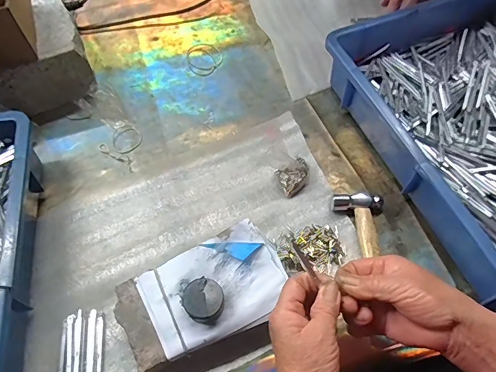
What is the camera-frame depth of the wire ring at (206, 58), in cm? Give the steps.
Edge pixels: (186, 60), (222, 60)
True size parallel to the image plane ≈ 5.6 cm
Size in the image = 222 - 186 = 36 px
Focal length ≈ 380 px
Depth = focal length · true size / size in the image = 380 · 5.6 / 36 = 59.1 cm
